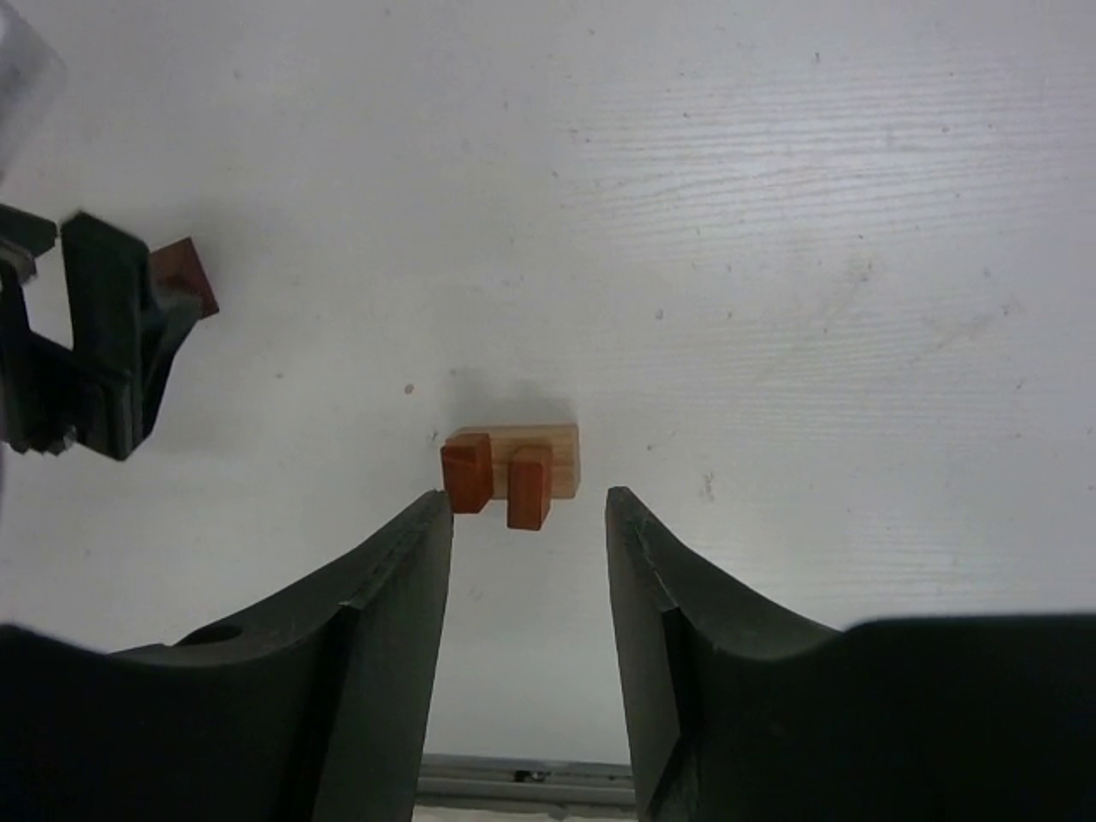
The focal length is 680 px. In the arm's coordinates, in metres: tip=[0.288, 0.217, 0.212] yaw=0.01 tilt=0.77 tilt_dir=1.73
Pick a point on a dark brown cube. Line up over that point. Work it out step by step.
Dark brown cube: pixel (466, 454)
Spot straight below the gripper: (597, 411)
Error right in the picture: about -0.050 m
Error up in the picture: about -0.011 m
Picture right, in the arm's axes = (cos(yaw), sin(yaw)) = (cos(0.01), sin(0.01)) = (1.000, 0.010)
Picture up, in the arm's axes = (-sin(yaw), cos(yaw)) = (-0.010, 1.000)
Move = error right * picture right + error up * picture up = -0.050 * (1.000, 0.010) + (-0.011) * (-0.010, 1.000) = (-0.050, -0.011) m
New position = tip + move = (0.288, 0.217) + (-0.050, -0.011) = (0.238, 0.206) m
Length of the move = sqrt((-0.050)^2 + (-0.011)^2) = 0.051 m
Already lined up (within 0.02 m)? 0.051 >= 0.02, so no
